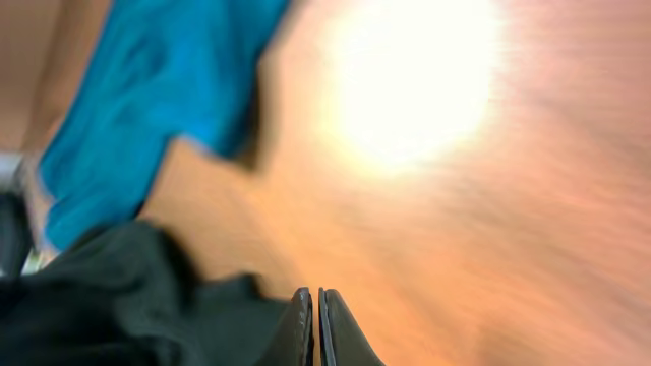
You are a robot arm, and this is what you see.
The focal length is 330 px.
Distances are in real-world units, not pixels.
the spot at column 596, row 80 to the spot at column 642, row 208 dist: 5.0 cm.
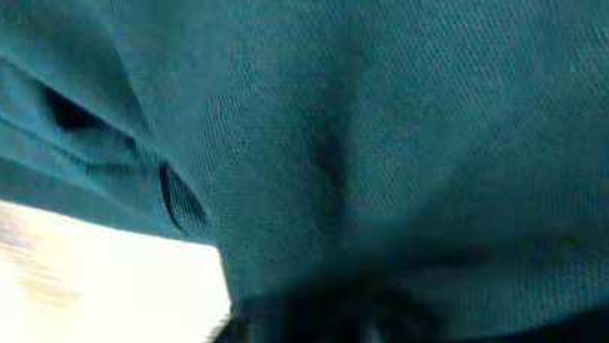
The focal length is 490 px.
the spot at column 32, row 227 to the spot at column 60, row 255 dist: 2.1 cm.
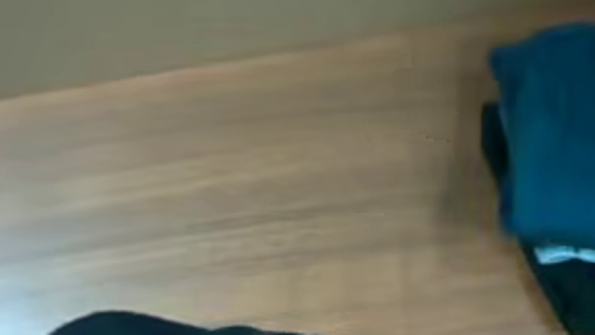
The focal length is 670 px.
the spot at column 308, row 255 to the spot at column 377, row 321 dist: 9.3 cm.
